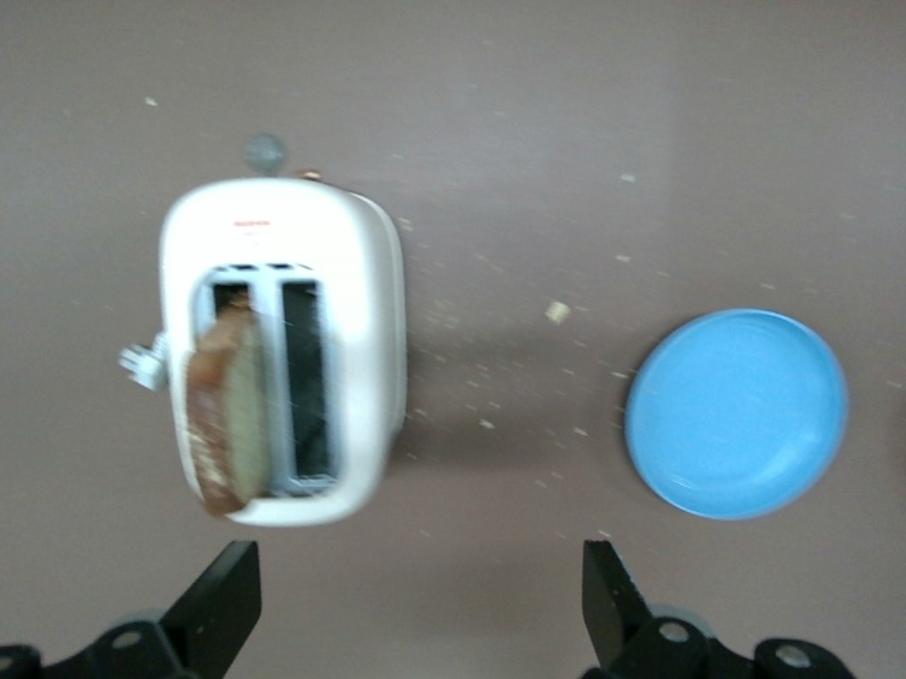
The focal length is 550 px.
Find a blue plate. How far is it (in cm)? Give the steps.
Position in the image: (736, 410)
Edge pixels: (702, 517), (770, 311)
Span in pixels = sqrt((770 - 702)**2 + (517 - 311)**2) = 217 px
Real span ~ 20.2 cm
Depth = focal length * real span / span in pixels = 550 * 20.2 / 217 = 51.2 cm
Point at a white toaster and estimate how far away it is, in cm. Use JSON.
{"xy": [361, 283], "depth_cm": 33.7}
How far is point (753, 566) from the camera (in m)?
0.552
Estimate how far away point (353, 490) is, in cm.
35.7
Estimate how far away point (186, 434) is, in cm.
27.2
